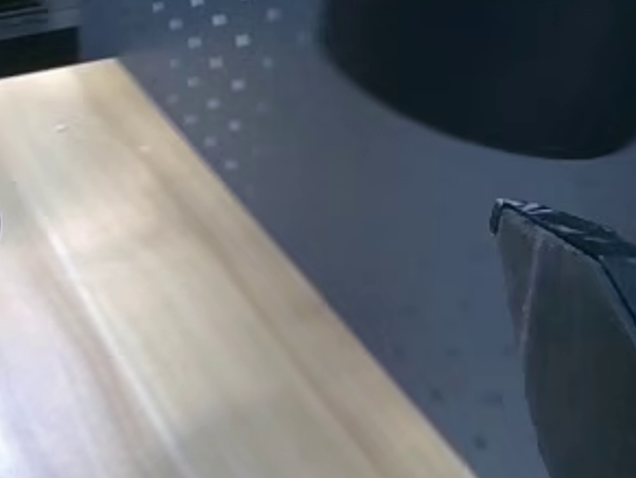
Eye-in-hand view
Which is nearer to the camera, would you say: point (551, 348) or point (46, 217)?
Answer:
Point (551, 348)
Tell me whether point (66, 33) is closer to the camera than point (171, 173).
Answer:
No
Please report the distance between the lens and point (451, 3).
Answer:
13.3cm
